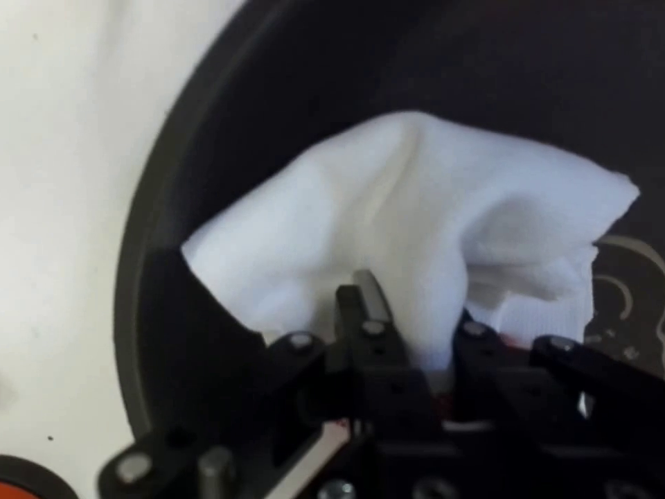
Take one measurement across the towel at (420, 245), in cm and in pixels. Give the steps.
True size ≈ 11.1 cm
Endpoints: (244, 196), (591, 294)
Size in the image = √((591 − 244)² + (294 − 196)²) = 361 px
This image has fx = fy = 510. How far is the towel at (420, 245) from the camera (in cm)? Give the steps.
Distance = focal length × true size ÷ size in the image = 510 × 11.1 ÷ 361 = 15.7 cm
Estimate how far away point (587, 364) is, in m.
0.115
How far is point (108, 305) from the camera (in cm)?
21.7
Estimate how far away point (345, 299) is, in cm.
14.8
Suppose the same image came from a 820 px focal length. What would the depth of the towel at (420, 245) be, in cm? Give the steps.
Distance = focal length × true size ÷ size in the image = 820 × 11.1 ÷ 361 = 25.2 cm
